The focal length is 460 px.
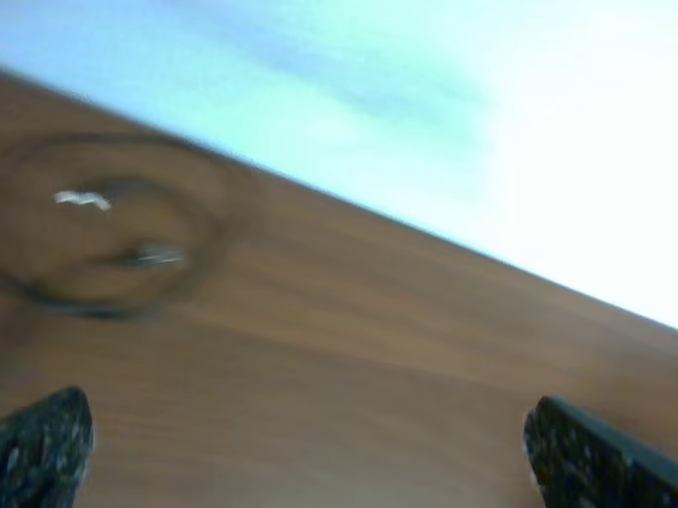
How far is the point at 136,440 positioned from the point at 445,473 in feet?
0.852

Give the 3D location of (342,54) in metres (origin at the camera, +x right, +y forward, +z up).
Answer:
(0.002, 0.298, 0.130)

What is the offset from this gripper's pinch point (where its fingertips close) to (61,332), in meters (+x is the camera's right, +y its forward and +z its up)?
(-0.175, 0.193, -0.017)

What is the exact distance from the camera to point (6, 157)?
304 millimetres

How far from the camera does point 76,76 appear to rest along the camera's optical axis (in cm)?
33.3

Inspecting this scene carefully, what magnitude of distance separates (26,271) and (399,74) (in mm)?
278

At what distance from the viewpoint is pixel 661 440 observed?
57.0 centimetres

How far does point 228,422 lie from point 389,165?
24.2 centimetres

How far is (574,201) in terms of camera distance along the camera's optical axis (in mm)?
417

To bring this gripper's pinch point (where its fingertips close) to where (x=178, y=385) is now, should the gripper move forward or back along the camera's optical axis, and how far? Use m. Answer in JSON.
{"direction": "forward", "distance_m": 0.219}

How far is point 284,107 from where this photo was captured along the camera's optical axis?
34.6 centimetres

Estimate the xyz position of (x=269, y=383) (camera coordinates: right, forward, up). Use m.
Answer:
(-0.053, 0.347, -0.098)

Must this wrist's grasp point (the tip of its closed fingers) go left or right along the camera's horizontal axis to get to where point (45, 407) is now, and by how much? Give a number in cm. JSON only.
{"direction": "left", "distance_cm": 4.6}

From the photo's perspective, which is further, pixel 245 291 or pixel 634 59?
pixel 245 291

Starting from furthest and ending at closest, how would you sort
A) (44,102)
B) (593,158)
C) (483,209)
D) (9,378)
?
(483,209), (593,158), (44,102), (9,378)

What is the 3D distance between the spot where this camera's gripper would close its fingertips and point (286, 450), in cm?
26.9

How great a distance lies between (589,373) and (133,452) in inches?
19.50

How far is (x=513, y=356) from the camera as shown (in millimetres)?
489

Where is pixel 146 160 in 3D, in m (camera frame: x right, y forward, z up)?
(-0.151, 0.353, 0.074)

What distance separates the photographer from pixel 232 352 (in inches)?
13.40

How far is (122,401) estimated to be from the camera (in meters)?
0.293

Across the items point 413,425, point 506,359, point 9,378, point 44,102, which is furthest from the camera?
point 506,359

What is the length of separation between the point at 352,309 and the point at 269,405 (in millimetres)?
111

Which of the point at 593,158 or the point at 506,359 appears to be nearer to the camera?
the point at 593,158

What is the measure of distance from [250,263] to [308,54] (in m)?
0.164

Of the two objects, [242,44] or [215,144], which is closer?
[242,44]

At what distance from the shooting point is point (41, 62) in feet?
1.060
